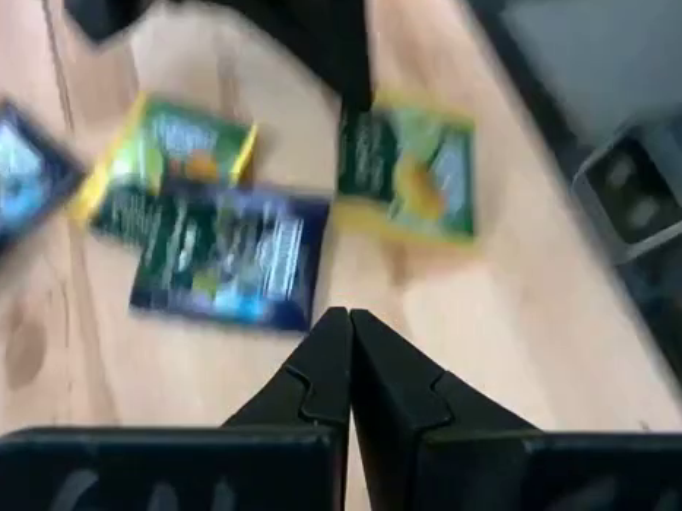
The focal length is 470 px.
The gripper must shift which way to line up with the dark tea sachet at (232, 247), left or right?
left
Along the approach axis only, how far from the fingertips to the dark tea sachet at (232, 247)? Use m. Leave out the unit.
0.09
